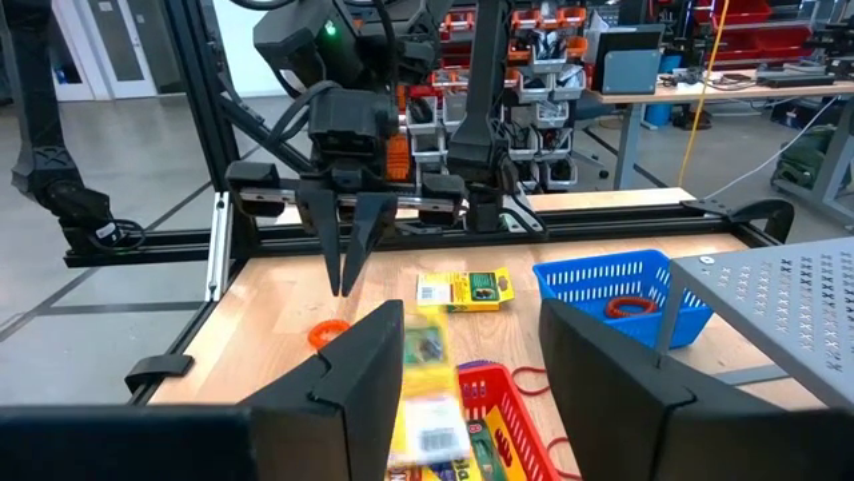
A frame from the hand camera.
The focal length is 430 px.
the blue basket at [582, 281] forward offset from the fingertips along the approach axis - 35.0 cm
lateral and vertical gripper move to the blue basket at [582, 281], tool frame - 16.3 cm right and 15.9 cm down
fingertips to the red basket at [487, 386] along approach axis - 18.7 cm
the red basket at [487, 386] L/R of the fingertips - right
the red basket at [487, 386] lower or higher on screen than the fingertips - lower
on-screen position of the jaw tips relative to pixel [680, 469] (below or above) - above
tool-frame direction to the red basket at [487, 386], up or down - down
